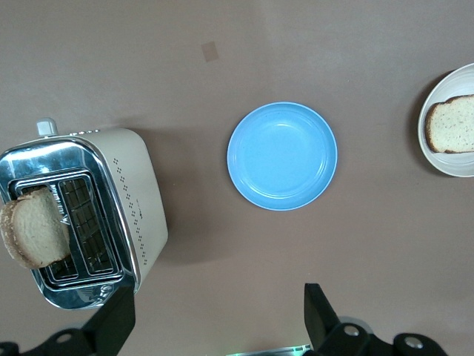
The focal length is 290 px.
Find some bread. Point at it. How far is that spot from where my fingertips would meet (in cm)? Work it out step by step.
Where the fingertips would meet: at (221, 289), depth ≈ 16.4 cm
Bread: at (35, 235), depth ≈ 36.8 cm
Forward = object depth - fingertip depth = 36.8 - 16.4 = 20.4 cm
Right of the fingertips ≈ -25.4 cm
Down from the fingertips ≈ 0.8 cm
Straight-line distance = √(forward² + right² + down²) = √(20.4² + (-25.4)² + 0.8²) = 32.6 cm
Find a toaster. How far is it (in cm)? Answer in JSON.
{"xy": [98, 172], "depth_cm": 36.9}
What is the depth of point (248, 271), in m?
0.604
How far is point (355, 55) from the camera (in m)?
0.499
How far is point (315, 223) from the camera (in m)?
0.575
